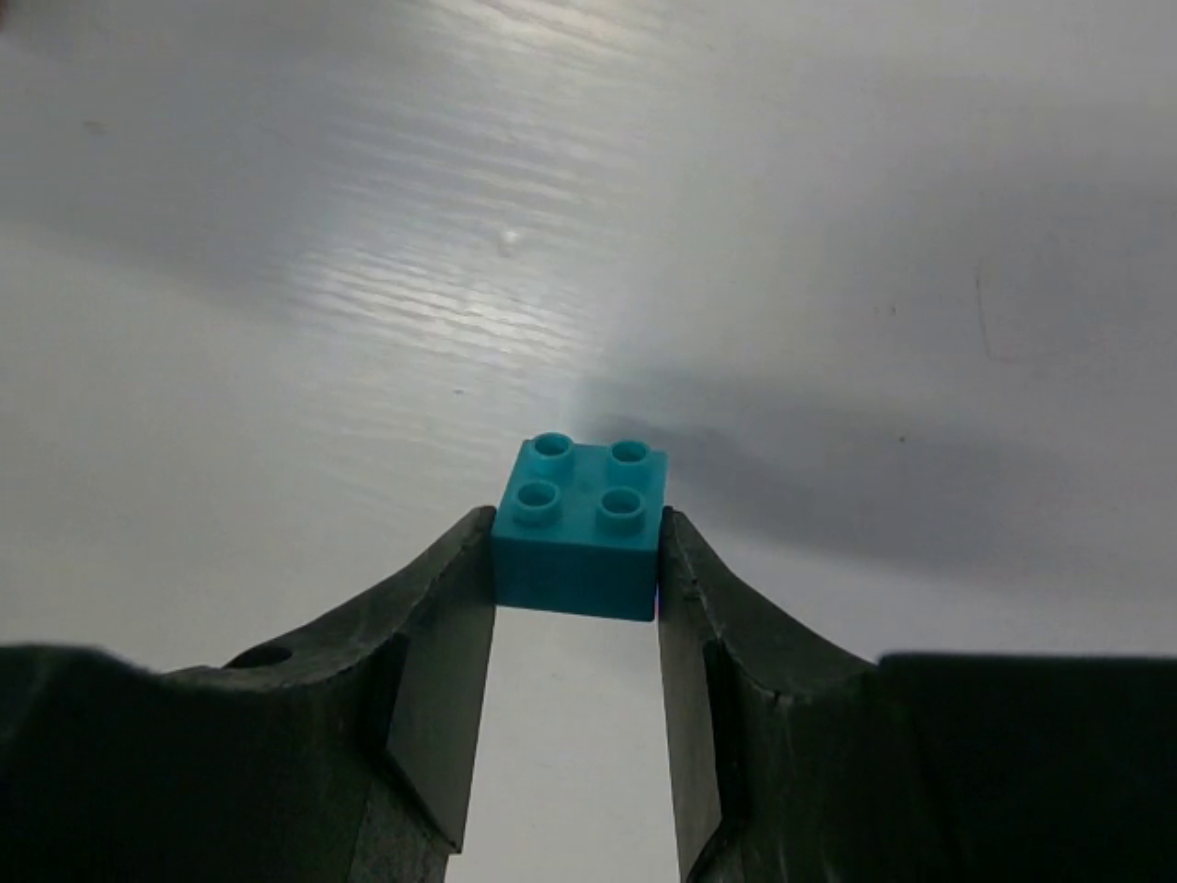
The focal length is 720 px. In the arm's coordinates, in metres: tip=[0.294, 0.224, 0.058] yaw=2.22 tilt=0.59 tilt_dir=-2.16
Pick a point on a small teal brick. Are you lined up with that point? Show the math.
Small teal brick: at (574, 538)
Where the gripper would land: (576, 526)
Error right in the image ≈ 0.005 m
Error up in the image ≈ 0.007 m
Image right, in the arm's axes = (cos(yaw), sin(yaw)) = (cos(2.22), sin(2.22)) = (-0.605, 0.797)
Image up, in the arm's axes = (-sin(yaw), cos(yaw)) = (-0.797, -0.605)
Move = error right × image right + error up × image up = 0.005 × (-0.605, 0.797) + 0.007 × (-0.797, -0.605) = (-0.009, 0.000) m
Target = tip + move = (0.294, 0.224) + (-0.009, 0.000) = (0.285, 0.224) m
Length of the move = √((-0.009)² + 0.000²) = 0.009 m
Lined up (within 0.02 m)? 0.009 < 0.02, so yes
